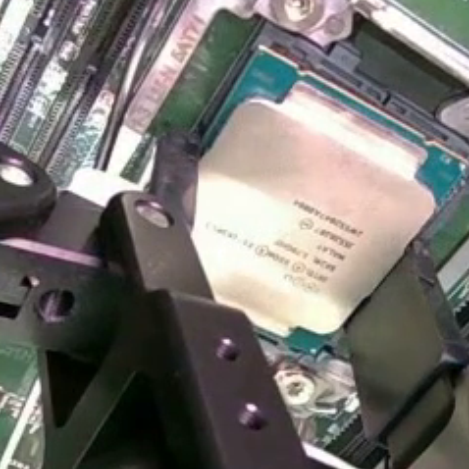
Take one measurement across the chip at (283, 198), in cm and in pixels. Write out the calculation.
Physical size ≈ 4.2 cm
Edges: (209, 149), (387, 268)
Size in the image = √((387 - 209)² + (268 - 149)²) = 214 px
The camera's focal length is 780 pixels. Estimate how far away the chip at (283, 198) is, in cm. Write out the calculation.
Distance = focal length × physical size / size in the image = 780 × 4.2 / 214 = 15.3 cm
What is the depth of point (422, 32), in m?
0.130
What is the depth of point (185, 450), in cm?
7.3
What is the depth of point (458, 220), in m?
0.153
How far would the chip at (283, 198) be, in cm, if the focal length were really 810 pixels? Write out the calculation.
Distance = focal length × physical size / size in the image = 810 × 4.2 / 214 = 15.9 cm
